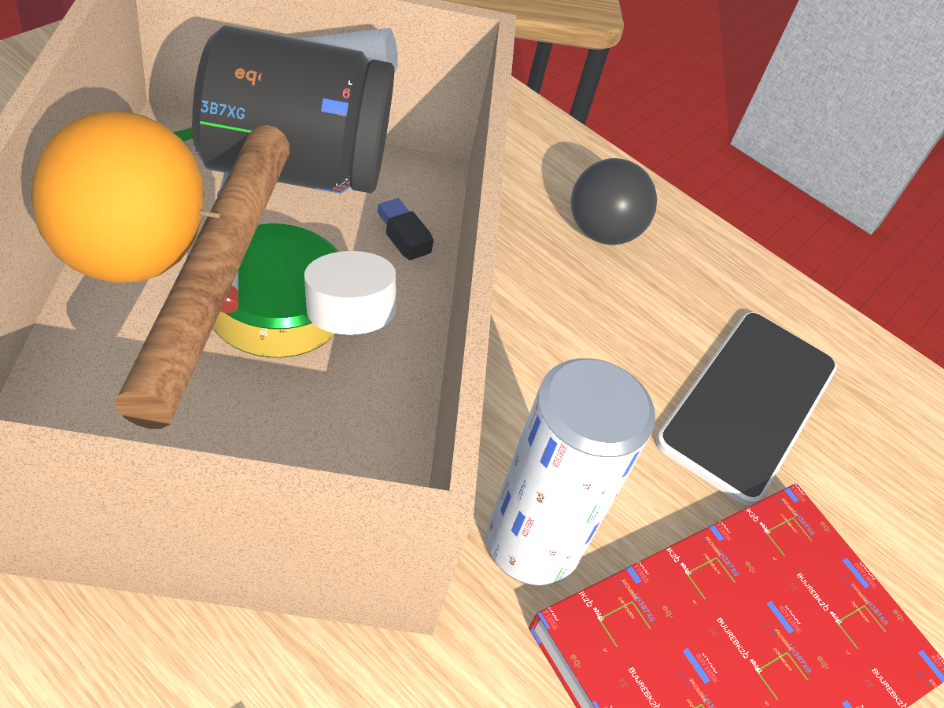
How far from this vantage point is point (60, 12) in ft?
5.077

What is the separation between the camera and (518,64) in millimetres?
2054

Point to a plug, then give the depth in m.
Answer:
(405, 230), 0.627 m

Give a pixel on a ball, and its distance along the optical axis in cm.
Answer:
(613, 201), 63.4 cm

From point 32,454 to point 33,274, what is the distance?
197 millimetres

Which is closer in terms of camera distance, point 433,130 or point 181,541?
point 181,541

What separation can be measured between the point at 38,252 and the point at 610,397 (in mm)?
337

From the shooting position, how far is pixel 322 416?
54.1 cm

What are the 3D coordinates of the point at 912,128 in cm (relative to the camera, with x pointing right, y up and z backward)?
(80.2, 41.1, -172.3)

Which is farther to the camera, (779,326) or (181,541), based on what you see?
(779,326)

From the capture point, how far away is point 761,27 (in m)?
2.335

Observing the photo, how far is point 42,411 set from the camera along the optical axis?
51.2 centimetres

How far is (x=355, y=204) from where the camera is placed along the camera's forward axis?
2.152 feet

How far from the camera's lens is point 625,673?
458mm

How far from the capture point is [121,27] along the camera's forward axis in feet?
1.992

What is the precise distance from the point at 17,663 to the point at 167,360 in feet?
0.523

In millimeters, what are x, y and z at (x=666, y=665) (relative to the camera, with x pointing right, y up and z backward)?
(96, -153, -464)

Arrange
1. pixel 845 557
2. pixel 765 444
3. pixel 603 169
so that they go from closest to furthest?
pixel 845 557 → pixel 765 444 → pixel 603 169

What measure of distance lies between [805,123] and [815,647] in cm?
157.7
